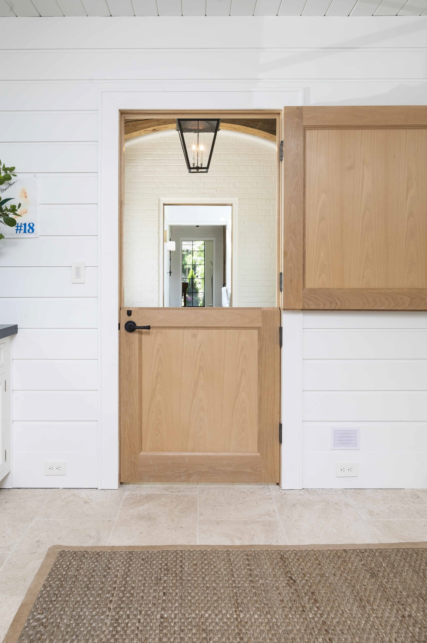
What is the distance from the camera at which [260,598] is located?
151 centimetres

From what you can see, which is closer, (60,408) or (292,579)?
(292,579)

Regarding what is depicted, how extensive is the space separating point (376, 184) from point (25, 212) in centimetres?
197

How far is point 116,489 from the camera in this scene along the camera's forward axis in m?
2.38

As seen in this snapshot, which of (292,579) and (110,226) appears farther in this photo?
(110,226)

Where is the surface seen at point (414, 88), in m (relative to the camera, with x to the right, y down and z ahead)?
(1.13, -1.30, 2.30)

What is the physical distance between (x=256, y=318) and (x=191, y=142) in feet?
3.55

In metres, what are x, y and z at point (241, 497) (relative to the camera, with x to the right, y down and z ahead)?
(0.15, 0.98, 2.29)

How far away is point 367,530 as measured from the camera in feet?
6.47

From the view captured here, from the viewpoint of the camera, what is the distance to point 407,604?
58.3 inches

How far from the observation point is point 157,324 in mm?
2393

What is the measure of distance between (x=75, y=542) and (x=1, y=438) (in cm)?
75

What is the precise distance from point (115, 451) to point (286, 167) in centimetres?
188

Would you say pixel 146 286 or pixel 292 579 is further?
pixel 146 286

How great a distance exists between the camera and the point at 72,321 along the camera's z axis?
7.78 feet

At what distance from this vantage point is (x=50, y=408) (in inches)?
93.9

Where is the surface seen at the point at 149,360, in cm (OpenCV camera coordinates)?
(-38, 23, 242)

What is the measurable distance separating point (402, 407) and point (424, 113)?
1.63 m

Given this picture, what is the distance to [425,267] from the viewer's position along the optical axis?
90.1 inches

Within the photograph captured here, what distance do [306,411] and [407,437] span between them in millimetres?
612

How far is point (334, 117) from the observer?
2.25m
